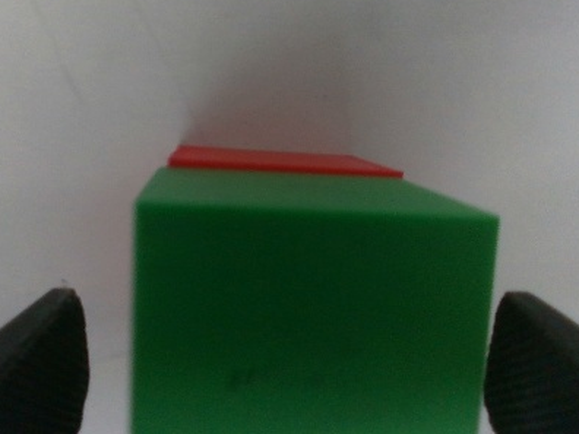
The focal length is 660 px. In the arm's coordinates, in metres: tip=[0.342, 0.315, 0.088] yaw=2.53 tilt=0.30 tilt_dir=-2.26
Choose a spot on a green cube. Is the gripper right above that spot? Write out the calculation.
Green cube: pixel (313, 295)
Where the gripper would land: (284, 345)
Gap right in the image ~ 0.003 m
Gap up in the image ~ 0.013 m
Image right, in the arm's axes = (cos(yaw), sin(yaw)) = (cos(2.53), sin(2.53)) = (-0.819, 0.574)
Image up, in the arm's axes = (-sin(yaw), cos(yaw)) = (-0.574, -0.819)
Move = gap right * image right + gap up * image up = 0.003 * (-0.819, 0.574) + 0.013 * (-0.574, -0.819) = (-0.010, -0.009) m
Target = tip + move = (0.342, 0.315) + (-0.010, -0.009) = (0.332, 0.306) m
Distance to move = sqrt((-0.010)**2 + (-0.009)**2) = 0.013 m
Lined up (within 0.02 m)? 0.013 < 0.02, so yes
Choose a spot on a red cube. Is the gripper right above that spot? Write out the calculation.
Red cube: pixel (282, 162)
Where the gripper would land: (284, 345)
Gap right in the image ~ 0.003 m
Gap up in the image ~ 0.030 m
Image right, in the arm's axes = (cos(yaw), sin(yaw)) = (cos(2.53), sin(2.53)) = (-0.819, 0.574)
Image up, in the arm's axes = (-sin(yaw), cos(yaw)) = (-0.574, -0.819)
Move = gap right * image right + gap up * image up = 0.003 * (-0.819, 0.574) + 0.030 * (-0.574, -0.819) = (-0.020, -0.023) m
Target = tip + move = (0.342, 0.315) + (-0.020, -0.023) = (0.322, 0.292) m
Distance to move = sqrt((-0.020)**2 + (-0.023)**2) = 0.030 m
Lined up (within 0.02 m)? 0.030 >= 0.02, so no
